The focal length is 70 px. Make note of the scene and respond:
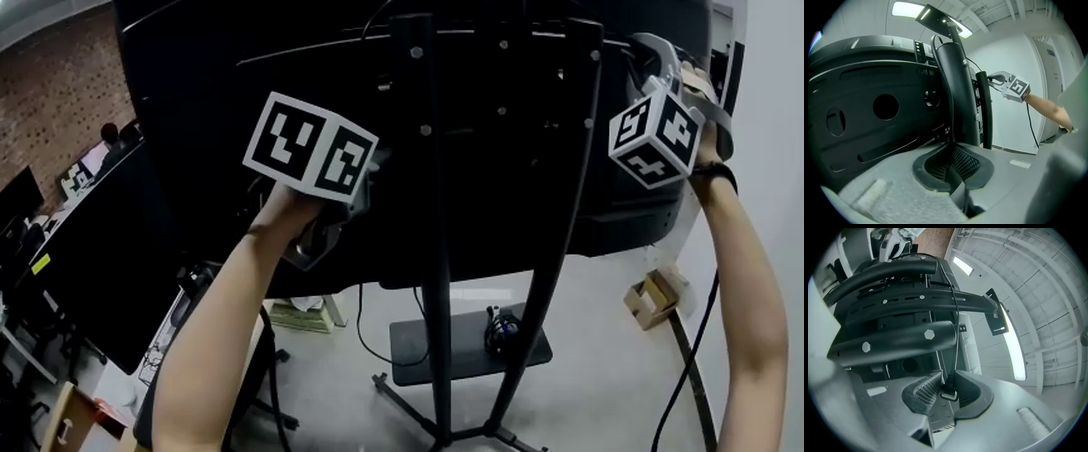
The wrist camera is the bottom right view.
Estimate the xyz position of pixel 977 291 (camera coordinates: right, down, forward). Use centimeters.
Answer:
(73.4, -120.8, 140.6)

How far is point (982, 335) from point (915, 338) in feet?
5.791

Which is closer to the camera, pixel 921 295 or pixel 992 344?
pixel 921 295

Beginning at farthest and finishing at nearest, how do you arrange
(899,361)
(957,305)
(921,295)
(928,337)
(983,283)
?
(983,283), (957,305), (921,295), (899,361), (928,337)

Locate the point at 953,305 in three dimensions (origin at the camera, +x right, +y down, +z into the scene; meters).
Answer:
(0.011, -0.089, 0.161)

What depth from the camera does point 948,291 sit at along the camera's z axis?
163 millimetres

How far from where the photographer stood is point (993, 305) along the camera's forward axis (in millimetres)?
228

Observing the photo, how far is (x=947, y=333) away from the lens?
0.319ft

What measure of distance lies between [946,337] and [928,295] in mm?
123

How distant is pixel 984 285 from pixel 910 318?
72.22 inches

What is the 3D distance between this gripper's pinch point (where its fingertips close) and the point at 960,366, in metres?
0.168

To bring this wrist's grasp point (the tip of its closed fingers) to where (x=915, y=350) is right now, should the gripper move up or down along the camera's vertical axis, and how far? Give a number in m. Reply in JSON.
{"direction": "up", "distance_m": 0.037}

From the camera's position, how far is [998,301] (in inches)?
10.43

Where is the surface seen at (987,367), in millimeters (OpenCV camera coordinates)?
(1038, 789, 1563)

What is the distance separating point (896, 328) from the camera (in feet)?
0.267

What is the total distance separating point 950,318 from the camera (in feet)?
0.880

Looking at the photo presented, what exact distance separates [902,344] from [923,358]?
0.206ft

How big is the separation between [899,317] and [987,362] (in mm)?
1934

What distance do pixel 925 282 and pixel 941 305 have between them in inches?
3.67

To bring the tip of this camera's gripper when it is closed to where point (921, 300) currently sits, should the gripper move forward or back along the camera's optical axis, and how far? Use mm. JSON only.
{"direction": "forward", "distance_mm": 27}

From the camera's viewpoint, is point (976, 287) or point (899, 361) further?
point (976, 287)

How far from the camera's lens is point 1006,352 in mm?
1074

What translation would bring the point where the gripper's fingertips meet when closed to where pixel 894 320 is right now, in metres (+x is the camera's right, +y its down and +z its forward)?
(-0.108, -0.092, 0.006)

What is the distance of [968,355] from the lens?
11.19 inches

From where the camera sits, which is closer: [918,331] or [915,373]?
[918,331]

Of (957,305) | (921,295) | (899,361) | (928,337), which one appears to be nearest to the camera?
(928,337)

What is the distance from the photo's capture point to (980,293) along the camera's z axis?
52.99 inches
